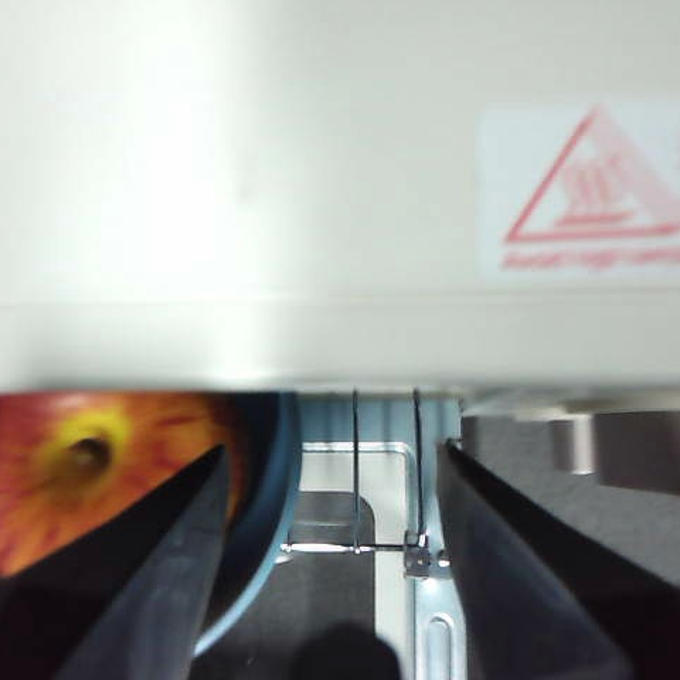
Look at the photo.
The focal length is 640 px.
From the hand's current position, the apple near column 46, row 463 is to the left.
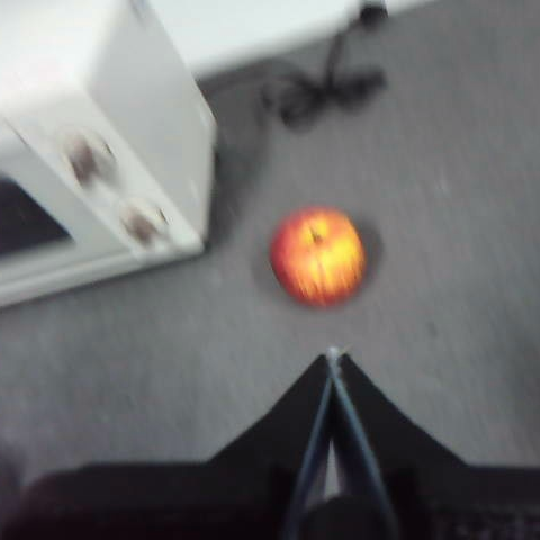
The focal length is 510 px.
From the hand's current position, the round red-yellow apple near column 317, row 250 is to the left.
